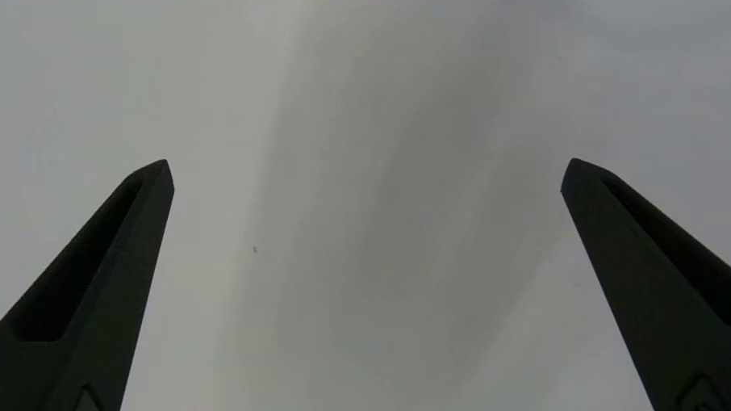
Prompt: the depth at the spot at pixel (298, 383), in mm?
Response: 295 mm.

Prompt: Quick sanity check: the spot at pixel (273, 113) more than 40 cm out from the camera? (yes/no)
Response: No.

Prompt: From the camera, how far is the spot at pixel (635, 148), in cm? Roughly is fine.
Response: 22 cm.

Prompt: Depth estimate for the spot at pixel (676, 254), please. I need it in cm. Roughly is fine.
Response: 9 cm.

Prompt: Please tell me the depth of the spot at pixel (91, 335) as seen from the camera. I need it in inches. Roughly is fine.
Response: 3 in.

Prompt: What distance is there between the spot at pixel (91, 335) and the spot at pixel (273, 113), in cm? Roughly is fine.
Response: 16 cm.

